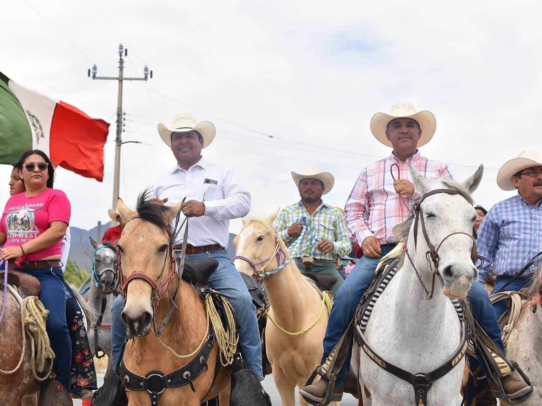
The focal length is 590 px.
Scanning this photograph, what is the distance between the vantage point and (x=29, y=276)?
522 cm

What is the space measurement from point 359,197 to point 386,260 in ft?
2.68

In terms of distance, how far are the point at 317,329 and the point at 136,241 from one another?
3.32 meters

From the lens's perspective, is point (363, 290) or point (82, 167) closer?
point (363, 290)

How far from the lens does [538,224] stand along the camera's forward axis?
5804 mm

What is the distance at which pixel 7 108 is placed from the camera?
816 cm

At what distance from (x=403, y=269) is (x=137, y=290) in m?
1.92

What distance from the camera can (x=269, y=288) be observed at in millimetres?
6837

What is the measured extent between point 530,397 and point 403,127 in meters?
2.62

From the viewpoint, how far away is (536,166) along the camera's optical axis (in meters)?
5.98

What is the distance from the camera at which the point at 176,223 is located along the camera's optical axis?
4.51 metres

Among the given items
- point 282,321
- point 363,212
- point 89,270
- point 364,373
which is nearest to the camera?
point 364,373

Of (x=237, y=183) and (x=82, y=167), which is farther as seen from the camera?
(x=82, y=167)

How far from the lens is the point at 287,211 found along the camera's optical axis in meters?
9.49

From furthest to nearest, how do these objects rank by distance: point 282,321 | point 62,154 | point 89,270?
1. point 89,270
2. point 62,154
3. point 282,321

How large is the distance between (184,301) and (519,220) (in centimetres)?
344

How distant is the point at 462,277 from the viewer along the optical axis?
335 centimetres

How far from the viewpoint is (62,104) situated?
940 centimetres

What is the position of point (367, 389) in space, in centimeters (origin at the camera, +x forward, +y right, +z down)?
(464, 76, 147)

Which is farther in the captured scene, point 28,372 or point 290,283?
point 290,283

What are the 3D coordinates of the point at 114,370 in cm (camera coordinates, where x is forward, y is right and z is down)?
(460, -121, 131)

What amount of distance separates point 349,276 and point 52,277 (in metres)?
2.71

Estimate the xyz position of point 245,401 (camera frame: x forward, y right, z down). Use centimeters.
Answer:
(473, -20, 159)
